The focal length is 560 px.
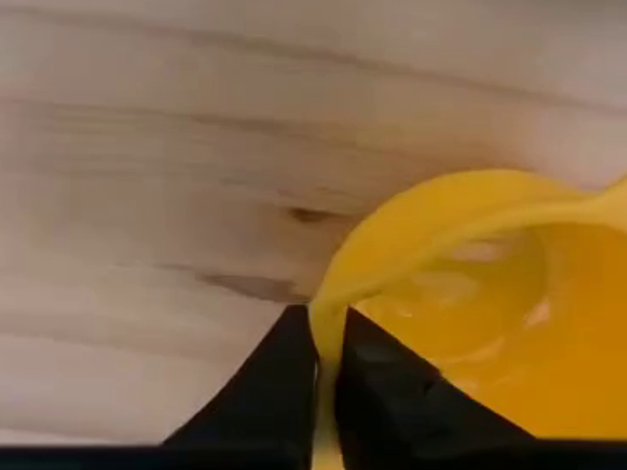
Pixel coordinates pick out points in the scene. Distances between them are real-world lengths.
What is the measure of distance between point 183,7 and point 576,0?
73 mm

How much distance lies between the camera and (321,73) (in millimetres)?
108

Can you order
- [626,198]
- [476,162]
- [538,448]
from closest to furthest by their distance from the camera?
[538,448] → [626,198] → [476,162]

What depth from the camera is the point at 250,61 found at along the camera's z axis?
10.6 centimetres

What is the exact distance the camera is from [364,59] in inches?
4.24

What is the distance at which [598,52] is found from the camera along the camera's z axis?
111mm

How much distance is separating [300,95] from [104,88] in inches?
1.50

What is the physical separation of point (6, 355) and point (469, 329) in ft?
0.359

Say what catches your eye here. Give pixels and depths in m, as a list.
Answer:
- yellow measuring cup (550,305): 0.129 m

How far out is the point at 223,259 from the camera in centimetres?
12.3

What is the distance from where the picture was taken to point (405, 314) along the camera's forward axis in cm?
12.6

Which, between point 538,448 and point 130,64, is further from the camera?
point 130,64

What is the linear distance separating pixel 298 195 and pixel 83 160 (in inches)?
1.77

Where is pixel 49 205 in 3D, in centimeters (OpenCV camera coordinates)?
(-5.6, -0.6, 11.4)

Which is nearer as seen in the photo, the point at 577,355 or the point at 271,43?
the point at 271,43

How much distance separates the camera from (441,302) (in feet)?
0.419

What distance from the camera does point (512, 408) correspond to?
0.129 m

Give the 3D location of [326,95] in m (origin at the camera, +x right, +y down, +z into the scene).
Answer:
(0.002, -0.027, 0.110)
